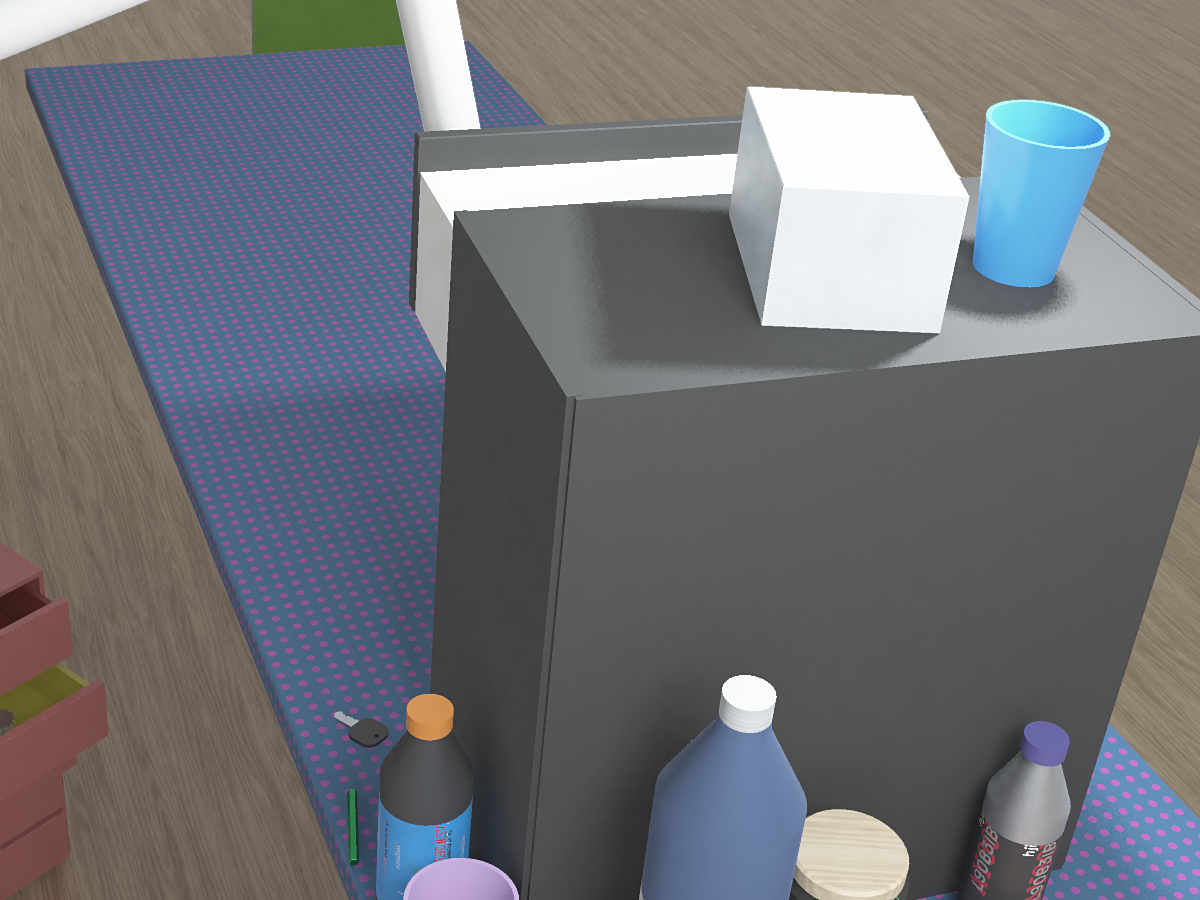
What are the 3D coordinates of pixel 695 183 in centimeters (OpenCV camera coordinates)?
(7.1, -19.8, 134.1)

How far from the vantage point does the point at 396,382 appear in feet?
6.04

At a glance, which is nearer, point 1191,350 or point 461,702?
point 1191,350

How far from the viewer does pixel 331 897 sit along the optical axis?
8.038ft

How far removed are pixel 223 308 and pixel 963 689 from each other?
1.03 metres

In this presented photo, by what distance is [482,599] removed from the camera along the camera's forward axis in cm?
117.5

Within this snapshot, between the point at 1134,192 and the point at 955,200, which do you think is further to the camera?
the point at 1134,192

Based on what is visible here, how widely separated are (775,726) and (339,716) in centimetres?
40.7

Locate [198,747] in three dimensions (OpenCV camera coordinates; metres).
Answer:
(-0.594, 0.440, 2.672)

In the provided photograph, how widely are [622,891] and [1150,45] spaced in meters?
5.11

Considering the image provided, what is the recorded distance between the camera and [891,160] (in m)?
1.04

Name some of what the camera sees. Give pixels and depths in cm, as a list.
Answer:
- cup [1033,187]: 107.6 cm
- key [363,730]: 139.4 cm

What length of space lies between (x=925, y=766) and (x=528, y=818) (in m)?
0.28

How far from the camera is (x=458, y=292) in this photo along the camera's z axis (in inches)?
45.21

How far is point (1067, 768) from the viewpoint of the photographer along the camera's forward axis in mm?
1276

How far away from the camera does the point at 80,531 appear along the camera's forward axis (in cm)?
309.0

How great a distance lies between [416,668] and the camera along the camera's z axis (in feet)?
4.81

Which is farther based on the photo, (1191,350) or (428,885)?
(428,885)
